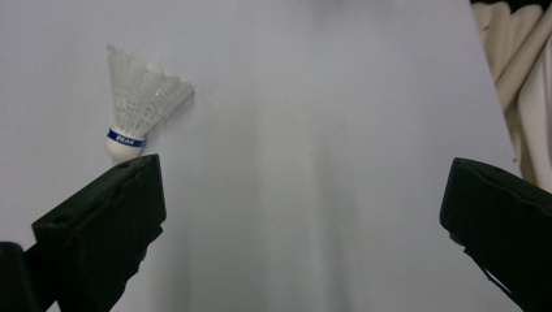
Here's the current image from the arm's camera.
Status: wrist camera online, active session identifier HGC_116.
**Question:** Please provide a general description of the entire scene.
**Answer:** A white shuttlecock with a blue band rests on a plain, pale surface toward the upper left. Two black gripper fingers extend into view from the lower left and right. Some cream-coloured, folded material is visible in the upper right corner.

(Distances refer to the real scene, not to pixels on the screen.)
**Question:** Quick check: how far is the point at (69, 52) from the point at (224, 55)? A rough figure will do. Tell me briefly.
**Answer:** approx 152 millimeters

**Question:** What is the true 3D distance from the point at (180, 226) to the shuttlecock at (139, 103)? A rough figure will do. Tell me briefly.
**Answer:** 93 millimeters

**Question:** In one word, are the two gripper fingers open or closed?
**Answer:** Open

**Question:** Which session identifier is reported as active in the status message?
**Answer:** The identifier is HGC_116.

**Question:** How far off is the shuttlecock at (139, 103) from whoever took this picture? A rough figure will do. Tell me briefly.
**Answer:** Close to 196 millimeters.

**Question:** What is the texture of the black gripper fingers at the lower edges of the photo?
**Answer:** The gripper fingers have a dark, matte surface with rough, uneven edges.

